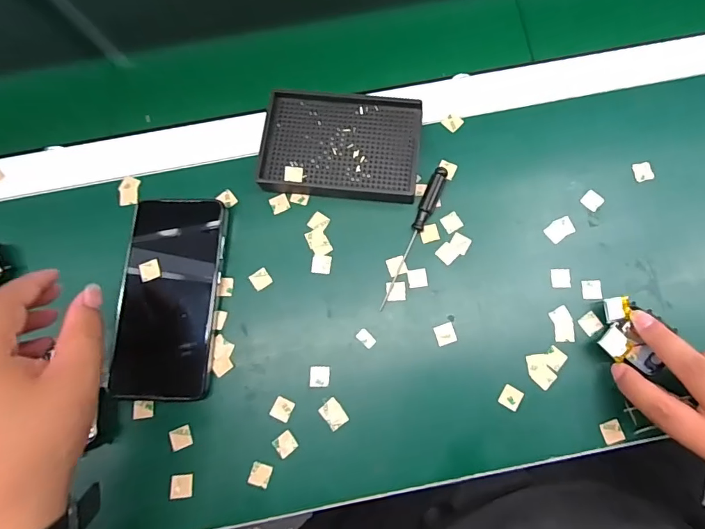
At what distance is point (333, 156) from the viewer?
383 mm

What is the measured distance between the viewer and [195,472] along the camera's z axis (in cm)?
37.1

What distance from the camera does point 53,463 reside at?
0.275m

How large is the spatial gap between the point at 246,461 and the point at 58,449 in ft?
0.425

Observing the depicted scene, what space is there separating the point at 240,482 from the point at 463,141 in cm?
33.7

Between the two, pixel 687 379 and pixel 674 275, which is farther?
pixel 674 275

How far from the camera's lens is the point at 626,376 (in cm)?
29.8

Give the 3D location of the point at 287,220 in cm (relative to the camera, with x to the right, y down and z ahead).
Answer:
(-5.4, -4.0, 39.2)

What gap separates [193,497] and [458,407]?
21.6 centimetres

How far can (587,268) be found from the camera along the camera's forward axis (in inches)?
13.52

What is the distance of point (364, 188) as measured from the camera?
37.3 centimetres

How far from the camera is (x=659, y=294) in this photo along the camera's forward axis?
0.332 meters

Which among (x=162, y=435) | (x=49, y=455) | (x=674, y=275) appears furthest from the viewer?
(x=162, y=435)

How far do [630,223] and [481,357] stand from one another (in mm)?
174

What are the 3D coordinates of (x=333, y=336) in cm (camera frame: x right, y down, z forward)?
(-1.3, 5.8, 36.9)

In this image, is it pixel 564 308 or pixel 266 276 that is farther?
pixel 266 276

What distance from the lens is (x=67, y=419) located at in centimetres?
28.1

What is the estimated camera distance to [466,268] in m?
0.361

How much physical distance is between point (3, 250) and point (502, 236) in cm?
43.3

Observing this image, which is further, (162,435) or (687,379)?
(162,435)

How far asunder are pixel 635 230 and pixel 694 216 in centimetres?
5.5

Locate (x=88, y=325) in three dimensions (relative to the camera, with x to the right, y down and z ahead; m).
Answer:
(-0.170, 0.038, 0.316)

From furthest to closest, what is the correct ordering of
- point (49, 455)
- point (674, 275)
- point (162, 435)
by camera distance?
point (162, 435)
point (674, 275)
point (49, 455)
